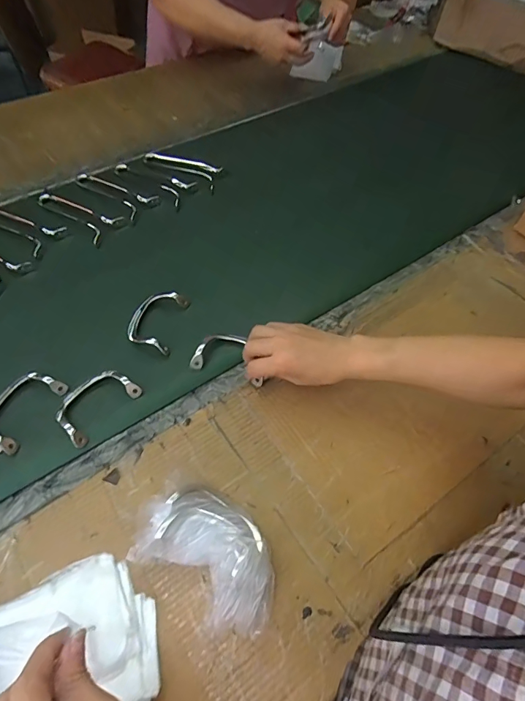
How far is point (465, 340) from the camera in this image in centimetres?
43.0

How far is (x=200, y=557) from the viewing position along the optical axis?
1.328 feet

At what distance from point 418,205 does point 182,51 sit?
0.769 m

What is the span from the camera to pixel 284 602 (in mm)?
416

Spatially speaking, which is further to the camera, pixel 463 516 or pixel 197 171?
pixel 197 171

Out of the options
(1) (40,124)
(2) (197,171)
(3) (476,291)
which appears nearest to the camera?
(3) (476,291)

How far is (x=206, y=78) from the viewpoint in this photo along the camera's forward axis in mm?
973

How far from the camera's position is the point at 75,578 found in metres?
0.407

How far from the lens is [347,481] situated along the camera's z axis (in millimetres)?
487

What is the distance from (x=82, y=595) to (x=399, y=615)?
0.292 m

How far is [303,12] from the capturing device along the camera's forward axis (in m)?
1.488

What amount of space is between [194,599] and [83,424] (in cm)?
23.7

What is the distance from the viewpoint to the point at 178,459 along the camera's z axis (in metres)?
0.492

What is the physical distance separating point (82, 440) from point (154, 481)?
10.3 centimetres

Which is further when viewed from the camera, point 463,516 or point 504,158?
point 504,158

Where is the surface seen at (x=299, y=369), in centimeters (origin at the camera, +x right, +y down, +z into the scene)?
(4.4, 2.2, 48.5)

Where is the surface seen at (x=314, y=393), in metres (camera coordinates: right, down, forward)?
(0.068, 0.056, 0.541)

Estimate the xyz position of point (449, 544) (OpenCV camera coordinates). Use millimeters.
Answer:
(210, 217, 459)

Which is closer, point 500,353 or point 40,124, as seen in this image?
point 500,353

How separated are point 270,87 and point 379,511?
3.289 feet

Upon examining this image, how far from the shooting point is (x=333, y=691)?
0.380 meters

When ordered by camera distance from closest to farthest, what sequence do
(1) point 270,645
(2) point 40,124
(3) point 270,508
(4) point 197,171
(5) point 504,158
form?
(1) point 270,645, (3) point 270,508, (4) point 197,171, (2) point 40,124, (5) point 504,158

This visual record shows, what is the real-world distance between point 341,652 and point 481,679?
22.9cm
